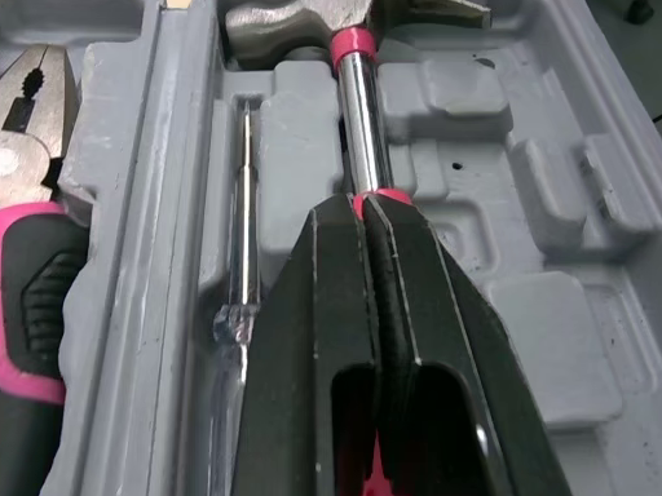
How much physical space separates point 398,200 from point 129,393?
0.06 metres

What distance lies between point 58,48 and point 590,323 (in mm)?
150

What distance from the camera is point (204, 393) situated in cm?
9.8

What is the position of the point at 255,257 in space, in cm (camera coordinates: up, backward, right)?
(-0.2, -11.2, -1.7)

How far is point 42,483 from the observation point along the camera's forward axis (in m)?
0.09

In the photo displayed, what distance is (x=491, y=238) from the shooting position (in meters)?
0.12

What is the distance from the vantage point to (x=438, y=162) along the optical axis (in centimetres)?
13.2

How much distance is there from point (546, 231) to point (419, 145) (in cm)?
3.9

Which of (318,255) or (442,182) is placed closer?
(318,255)

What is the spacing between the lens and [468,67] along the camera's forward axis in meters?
0.14

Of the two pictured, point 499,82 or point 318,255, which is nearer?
point 318,255

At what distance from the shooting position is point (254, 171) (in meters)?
0.12

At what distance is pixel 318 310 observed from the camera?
6.6 cm

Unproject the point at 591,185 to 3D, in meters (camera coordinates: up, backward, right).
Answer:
(0.015, -0.123, 0.064)

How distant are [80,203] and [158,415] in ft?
0.17

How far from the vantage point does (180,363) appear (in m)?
0.09
